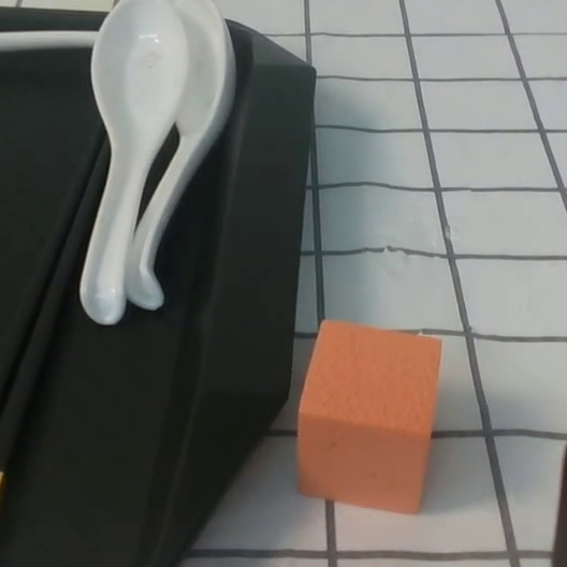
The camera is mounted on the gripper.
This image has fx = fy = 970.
Prompt: Would a 6 centimetres slot accommodate the orange cube widthwise?
Response: Yes

Prompt: Give an estimate of the overall length of the orange cube.
Response: About 4.6 centimetres

